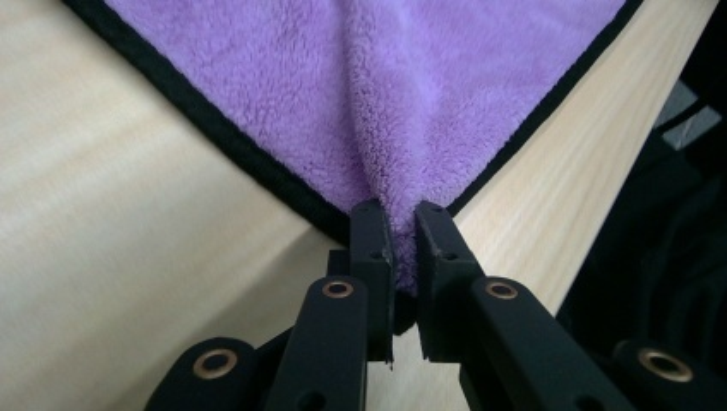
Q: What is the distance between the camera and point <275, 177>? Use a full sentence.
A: The depth of point <275, 177> is 10.8 centimetres.
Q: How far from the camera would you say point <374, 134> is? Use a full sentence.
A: Seen from the camera, point <374, 134> lies at a depth of 12.5 centimetres.
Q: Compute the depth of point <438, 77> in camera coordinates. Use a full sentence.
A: The range from the camera to point <438, 77> is 16.6 centimetres.
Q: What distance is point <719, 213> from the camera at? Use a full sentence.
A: Point <719, 213> sits 30.2 centimetres from the camera.
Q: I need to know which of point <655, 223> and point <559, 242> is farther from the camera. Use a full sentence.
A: Between point <655, 223> and point <559, 242>, the object deeper in the scene is point <655, 223>.
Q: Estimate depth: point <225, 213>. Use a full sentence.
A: From the viewpoint of this photo, point <225, 213> is 11.7 centimetres away.
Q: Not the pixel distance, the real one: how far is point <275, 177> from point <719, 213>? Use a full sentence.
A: A straight line from point <275, 177> to point <719, 213> would be 37.1 centimetres long.
